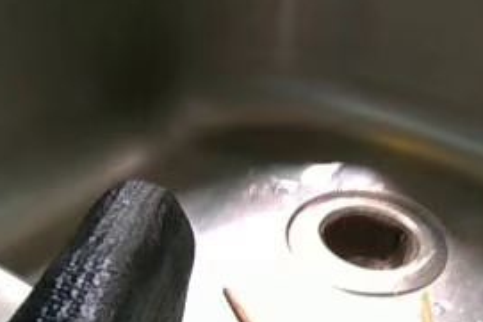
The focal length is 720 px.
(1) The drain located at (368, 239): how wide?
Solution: Width-wise, the drain located at (368, 239) comes in at 4.0 in.
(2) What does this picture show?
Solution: It shows the inside of a metal sink with a drain on the right, a black textured object at the lower left and a thin brown pointed thing at the bottom.
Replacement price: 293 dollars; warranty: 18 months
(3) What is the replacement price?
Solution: 293 dollars
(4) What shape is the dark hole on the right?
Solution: The hole is round.
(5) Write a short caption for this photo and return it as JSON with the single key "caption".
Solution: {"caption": "A shiny metal sink with a drain, seen past a dark textured object"}
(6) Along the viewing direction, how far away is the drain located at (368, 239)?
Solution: From the look of it, the drain located at (368, 239) is 18.8 in from the camera.
